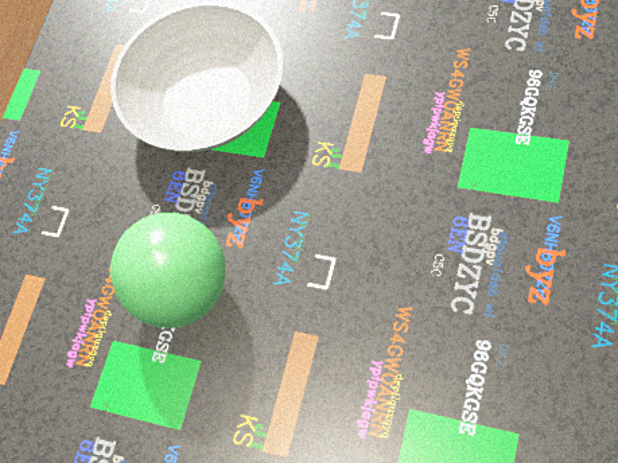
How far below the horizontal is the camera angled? 64°
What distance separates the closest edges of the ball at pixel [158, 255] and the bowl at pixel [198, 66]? 46 mm
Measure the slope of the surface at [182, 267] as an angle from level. 36°
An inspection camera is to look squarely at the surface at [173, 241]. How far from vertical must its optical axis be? 21°
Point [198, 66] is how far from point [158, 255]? 178 mm
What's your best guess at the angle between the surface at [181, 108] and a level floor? 0°
